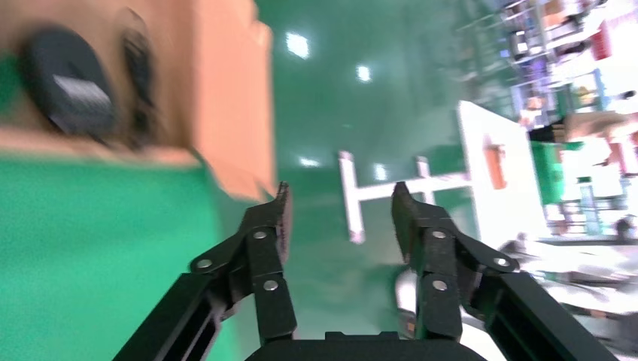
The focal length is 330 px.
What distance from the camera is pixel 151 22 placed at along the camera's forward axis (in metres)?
0.38

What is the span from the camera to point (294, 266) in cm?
47.8

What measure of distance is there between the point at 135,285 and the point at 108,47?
24.7cm

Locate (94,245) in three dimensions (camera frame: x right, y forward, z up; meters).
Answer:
(-0.212, 0.304, -0.057)

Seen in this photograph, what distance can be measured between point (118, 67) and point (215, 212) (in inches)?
7.37

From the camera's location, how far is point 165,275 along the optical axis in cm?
34.6

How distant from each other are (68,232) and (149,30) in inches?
9.35

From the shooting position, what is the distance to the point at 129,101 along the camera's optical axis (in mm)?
342

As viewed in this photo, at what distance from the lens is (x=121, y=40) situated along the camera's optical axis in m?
0.35

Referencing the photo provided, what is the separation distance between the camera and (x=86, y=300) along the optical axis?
0.964 feet

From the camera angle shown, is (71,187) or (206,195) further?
(206,195)

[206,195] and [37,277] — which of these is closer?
[37,277]

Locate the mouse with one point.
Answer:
(66, 94)

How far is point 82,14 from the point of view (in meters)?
0.33

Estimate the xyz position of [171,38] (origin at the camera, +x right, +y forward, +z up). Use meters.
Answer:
(-0.181, 0.393, 0.176)

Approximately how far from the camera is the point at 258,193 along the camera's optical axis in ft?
1.45

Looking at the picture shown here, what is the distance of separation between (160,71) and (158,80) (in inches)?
0.45
